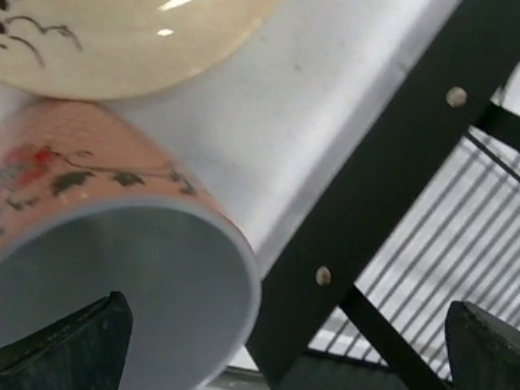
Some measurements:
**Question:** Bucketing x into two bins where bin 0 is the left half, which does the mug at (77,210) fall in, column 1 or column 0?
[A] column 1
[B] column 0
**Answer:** [B] column 0

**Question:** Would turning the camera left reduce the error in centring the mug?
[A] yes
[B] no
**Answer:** [A] yes

